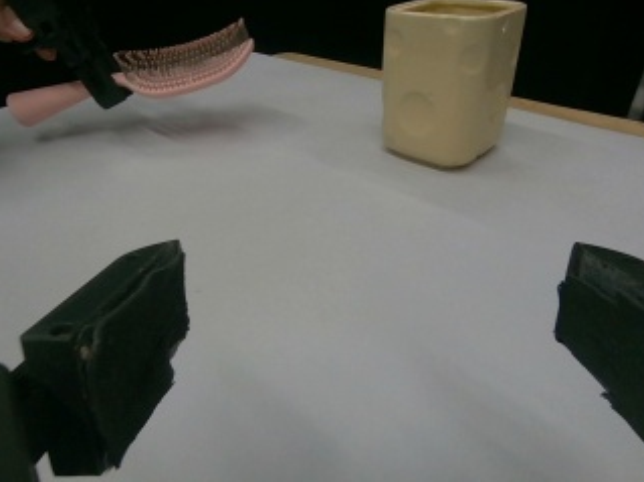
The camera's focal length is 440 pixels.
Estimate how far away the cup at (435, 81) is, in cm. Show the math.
Actual size ≈ 9.6 cm
Edges: (381, 79), (510, 85)
Size in the image = √((510 − 381)² + (85 − 79)²) = 129 px
Distance from the camera = focal length × actual size / size in the image = 440 × 9.6 / 129 = 32.7 cm
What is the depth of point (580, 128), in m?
0.40
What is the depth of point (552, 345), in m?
0.20
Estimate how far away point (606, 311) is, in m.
0.08
